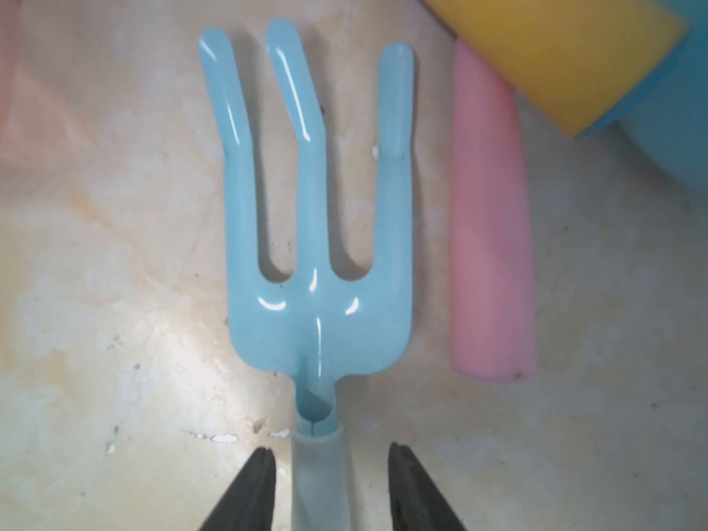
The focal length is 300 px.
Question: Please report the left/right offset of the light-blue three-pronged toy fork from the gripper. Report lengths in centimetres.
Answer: For the light-blue three-pronged toy fork: 0.5 cm to the left.

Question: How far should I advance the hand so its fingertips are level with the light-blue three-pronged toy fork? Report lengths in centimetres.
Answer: 2.2 cm from the fingertips.

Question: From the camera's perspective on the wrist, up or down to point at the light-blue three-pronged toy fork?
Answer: Go up to aim at the light-blue three-pronged toy fork.

